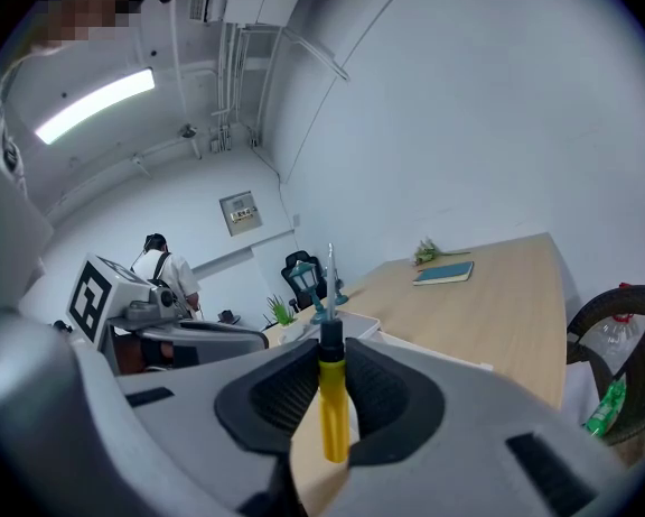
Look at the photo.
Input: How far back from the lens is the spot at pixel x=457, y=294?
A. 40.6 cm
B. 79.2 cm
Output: A.
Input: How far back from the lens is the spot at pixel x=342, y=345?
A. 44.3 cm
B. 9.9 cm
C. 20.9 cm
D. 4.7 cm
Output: B.
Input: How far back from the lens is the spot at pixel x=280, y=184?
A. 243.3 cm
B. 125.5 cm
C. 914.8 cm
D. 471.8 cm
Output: A.
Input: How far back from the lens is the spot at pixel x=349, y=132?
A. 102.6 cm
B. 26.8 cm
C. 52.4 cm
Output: A.
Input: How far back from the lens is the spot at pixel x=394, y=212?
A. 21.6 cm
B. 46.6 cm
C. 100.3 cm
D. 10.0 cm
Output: C.
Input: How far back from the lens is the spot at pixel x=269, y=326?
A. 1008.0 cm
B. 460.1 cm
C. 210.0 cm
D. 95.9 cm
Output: C.
